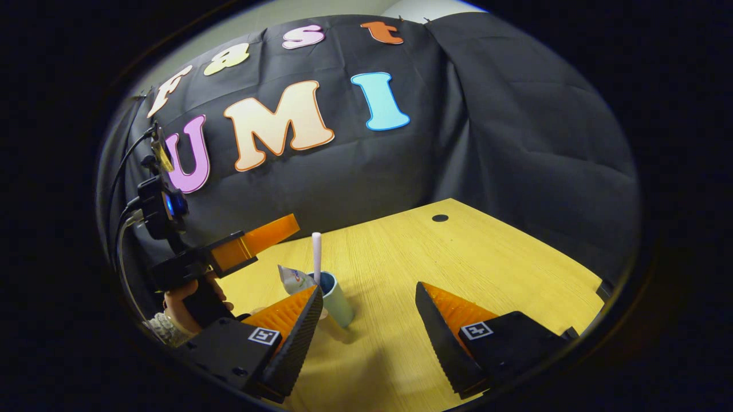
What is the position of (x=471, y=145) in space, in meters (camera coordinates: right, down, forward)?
(0.456, -0.327, 0.659)

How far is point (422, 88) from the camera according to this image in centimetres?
54.9

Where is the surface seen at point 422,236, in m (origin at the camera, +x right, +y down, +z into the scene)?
(0.159, 0.082, 0.506)

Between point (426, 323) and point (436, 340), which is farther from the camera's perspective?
point (426, 323)

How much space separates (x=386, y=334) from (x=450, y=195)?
671 mm

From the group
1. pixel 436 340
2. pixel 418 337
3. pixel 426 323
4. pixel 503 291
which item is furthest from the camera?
pixel 503 291

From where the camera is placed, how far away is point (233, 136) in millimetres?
454

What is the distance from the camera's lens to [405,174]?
656 mm

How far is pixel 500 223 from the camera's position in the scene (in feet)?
1.452

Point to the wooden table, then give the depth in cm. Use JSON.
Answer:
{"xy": [487, 263], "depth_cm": 31.8}

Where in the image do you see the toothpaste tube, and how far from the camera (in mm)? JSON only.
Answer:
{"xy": [291, 278], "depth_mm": 202}

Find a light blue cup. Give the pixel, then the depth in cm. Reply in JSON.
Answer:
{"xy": [338, 302], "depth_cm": 23.9}

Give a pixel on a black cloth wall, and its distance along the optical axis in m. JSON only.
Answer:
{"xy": [355, 171], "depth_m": 0.609}

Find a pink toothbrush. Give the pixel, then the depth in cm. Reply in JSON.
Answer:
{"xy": [316, 254], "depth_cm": 24.4}

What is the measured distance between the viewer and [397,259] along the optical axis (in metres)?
0.427

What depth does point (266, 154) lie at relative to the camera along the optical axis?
1.689 feet

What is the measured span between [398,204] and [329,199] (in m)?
0.261

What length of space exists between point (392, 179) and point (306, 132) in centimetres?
35.4

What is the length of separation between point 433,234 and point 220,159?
75.8 centimetres

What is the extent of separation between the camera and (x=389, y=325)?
9.58 inches

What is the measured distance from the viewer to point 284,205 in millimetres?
590
